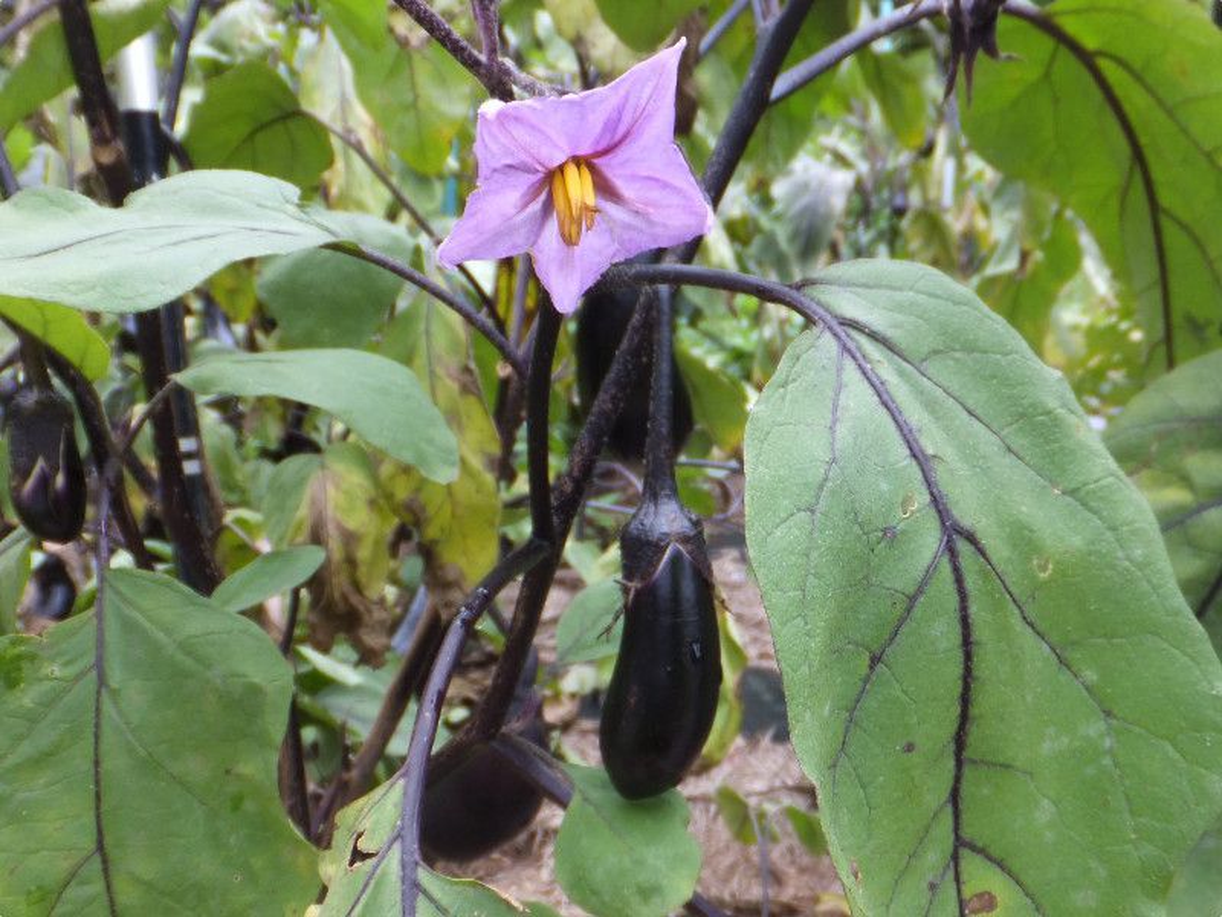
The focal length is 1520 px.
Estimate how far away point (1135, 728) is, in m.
0.26
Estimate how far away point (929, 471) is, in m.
0.27
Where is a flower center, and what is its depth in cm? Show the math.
Position in the image: (573, 199)
Opposite edges: (573, 158), (575, 243)
Size in pixels = sqrt((575 - 573)**2 + (243 - 158)**2) = 85 px
Physical size ~ 1.6 cm
Depth = focal length * physical size / size in pixels = 1520 * 1.6 / 85 = 28.6 cm
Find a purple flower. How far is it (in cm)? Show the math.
Position in the image: (581, 181)
Opposite edges: (437, 257), (672, 132)
Size in pixels = sqrt((672 - 437)**2 + (257 - 132)**2) = 266 px
Physical size ~ 5.0 cm
Depth = focal length * physical size / size in pixels = 1520 * 5.0 / 266 = 28.6 cm
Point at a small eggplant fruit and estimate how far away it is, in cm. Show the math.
Position in the image: (660, 653)
Opposite edges: (651, 793), (672, 497)
Size in pixels = sqrt((672 - 651)**2 + (793 - 497)**2) = 297 px
Physical size ~ 6.8 cm
Depth = focal length * physical size / size in pixels = 1520 * 6.8 / 297 = 34.8 cm
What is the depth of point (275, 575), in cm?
38.2
